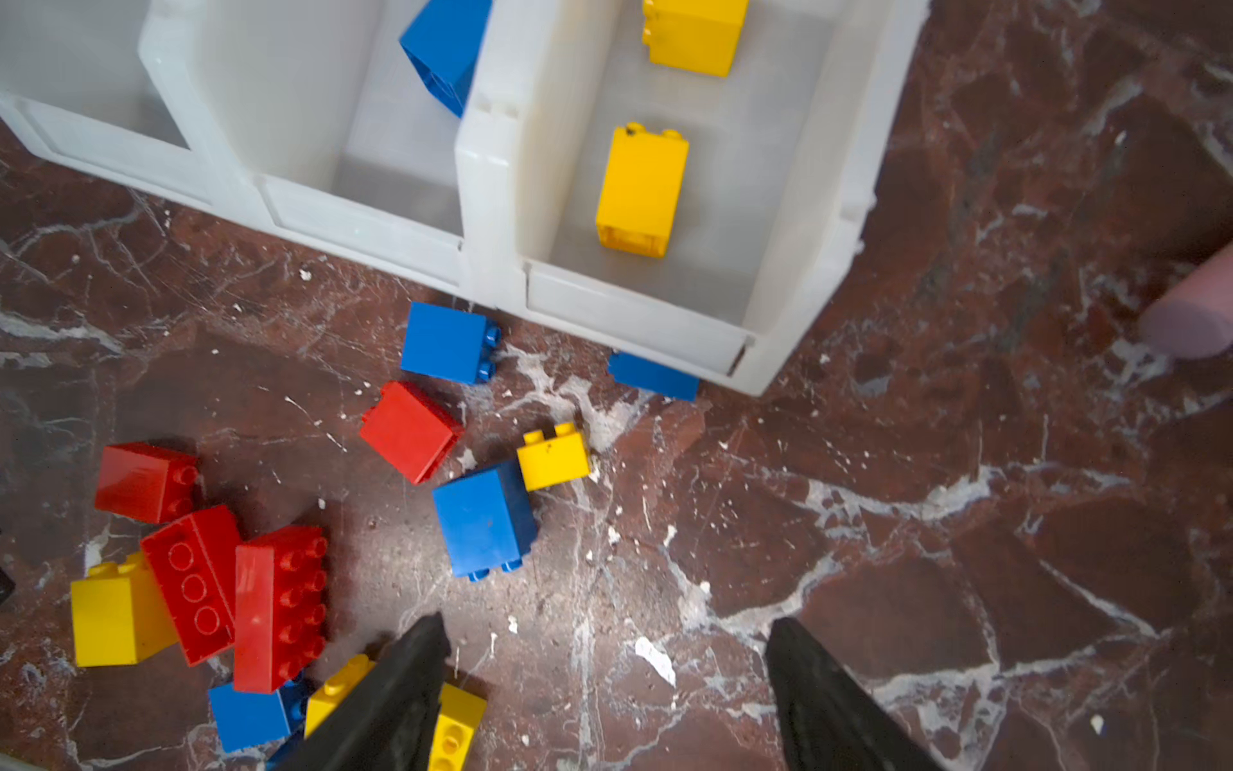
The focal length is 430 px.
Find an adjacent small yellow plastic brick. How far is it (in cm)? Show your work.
Location: (122, 619)
Opposite edges: (98, 565), (131, 663)
Size in pixels = sqrt((131 - 98)^2 + (663 - 565)^2) = 103 px
Physical size: about 4.8 cm
Depth = focal length * physical size / size in pixels = 430 * 4.8 / 103 = 20.0 cm
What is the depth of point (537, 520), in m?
0.222
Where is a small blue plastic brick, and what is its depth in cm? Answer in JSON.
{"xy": [490, 531], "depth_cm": 19.2}
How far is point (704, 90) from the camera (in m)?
0.210
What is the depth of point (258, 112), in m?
0.179
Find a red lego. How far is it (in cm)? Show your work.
Location: (190, 550)
Opposite edges: (181, 518), (232, 644)
Size in pixels = sqrt((232 - 181)^2 + (644 - 518)^2) = 136 px
Physical size: about 6.4 cm
Depth = focal length * physical size / size in pixels = 430 * 6.4 / 136 = 20.2 cm
